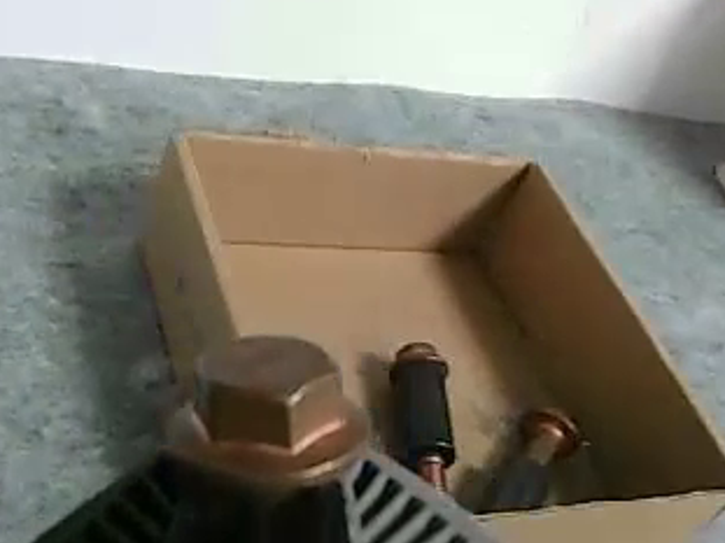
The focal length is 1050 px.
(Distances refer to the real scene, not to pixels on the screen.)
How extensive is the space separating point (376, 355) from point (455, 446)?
0.147 ft

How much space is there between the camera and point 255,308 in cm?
37.5

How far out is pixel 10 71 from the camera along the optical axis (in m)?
0.426

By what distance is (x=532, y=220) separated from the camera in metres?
0.419

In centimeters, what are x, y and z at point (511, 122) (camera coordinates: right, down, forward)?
(7.6, -7.6, 54.1)

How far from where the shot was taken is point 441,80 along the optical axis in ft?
1.747

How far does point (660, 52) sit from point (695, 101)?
0.052m

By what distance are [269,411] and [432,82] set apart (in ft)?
1.419

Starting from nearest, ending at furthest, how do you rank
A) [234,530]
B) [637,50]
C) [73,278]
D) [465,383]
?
[234,530], [73,278], [465,383], [637,50]

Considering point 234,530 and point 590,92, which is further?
point 590,92

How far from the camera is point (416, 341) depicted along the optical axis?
0.395 meters

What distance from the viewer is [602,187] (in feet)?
1.723

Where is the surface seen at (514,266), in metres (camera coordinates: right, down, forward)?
(0.061, -0.002, 0.429)

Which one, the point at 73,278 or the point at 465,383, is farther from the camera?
the point at 465,383

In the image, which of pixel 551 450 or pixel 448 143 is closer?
pixel 551 450

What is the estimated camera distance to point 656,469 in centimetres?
35.1

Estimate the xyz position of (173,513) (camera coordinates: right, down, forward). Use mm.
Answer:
(-21, 26, 113)

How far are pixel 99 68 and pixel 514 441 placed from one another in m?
0.235

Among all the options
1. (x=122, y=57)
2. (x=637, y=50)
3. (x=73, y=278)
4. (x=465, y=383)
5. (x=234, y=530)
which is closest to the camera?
(x=234, y=530)

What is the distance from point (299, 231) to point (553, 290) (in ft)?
0.328

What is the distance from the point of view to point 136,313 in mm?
355

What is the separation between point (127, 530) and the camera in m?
0.110

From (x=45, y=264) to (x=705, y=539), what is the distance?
249mm
